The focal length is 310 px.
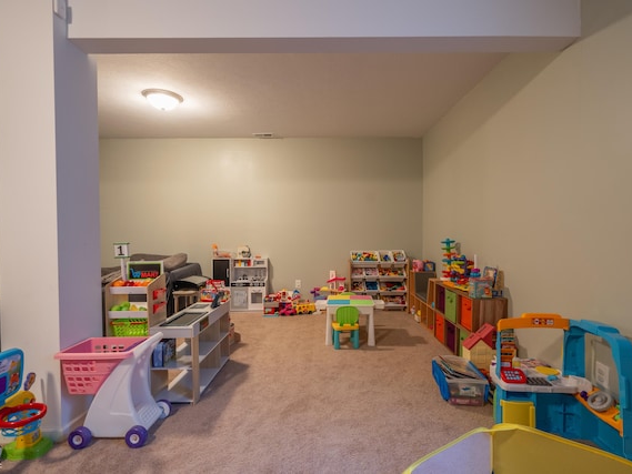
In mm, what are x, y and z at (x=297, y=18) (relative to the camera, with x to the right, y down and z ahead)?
(-114, -1346, 1936)

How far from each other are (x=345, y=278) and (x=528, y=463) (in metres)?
4.26

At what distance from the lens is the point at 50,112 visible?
187 centimetres

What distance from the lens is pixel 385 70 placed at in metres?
2.97

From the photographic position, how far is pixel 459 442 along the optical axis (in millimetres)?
737

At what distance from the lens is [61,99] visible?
6.31 feet

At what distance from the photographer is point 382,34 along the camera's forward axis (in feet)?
6.32

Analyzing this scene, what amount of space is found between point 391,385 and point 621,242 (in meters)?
1.74

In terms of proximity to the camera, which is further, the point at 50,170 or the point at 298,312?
the point at 298,312

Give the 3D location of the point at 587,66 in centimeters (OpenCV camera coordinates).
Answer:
(161, -101, 182)

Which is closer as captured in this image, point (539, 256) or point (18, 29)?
point (18, 29)

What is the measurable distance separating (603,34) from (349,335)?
3275 mm

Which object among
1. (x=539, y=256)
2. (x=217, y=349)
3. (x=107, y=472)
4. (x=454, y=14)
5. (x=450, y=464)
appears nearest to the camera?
(x=450, y=464)

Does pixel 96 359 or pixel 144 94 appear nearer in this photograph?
pixel 96 359

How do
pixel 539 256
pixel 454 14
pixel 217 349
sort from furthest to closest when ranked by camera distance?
pixel 217 349 > pixel 539 256 > pixel 454 14

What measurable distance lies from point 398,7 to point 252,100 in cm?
219

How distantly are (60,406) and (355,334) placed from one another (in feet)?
7.73

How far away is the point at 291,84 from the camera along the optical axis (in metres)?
3.30

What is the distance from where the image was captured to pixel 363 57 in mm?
2739

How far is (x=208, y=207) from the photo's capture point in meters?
5.34

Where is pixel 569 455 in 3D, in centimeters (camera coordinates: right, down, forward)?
(63, 54, 76)

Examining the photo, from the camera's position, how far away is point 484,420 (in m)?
2.00

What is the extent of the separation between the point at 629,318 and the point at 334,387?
185cm
